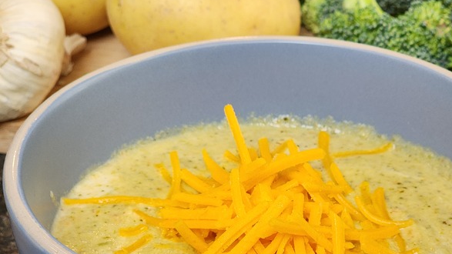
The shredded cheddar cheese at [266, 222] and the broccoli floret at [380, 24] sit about 188 mm from each other.
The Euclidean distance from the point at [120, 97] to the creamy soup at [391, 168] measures 99 mm.
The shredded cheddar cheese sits 337 mm from the camera.
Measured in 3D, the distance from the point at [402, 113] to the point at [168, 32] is 120 mm.
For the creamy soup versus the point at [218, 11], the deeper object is the point at [218, 11].
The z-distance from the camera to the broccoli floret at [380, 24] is 502 mm.
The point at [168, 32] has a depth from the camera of 495 mm.
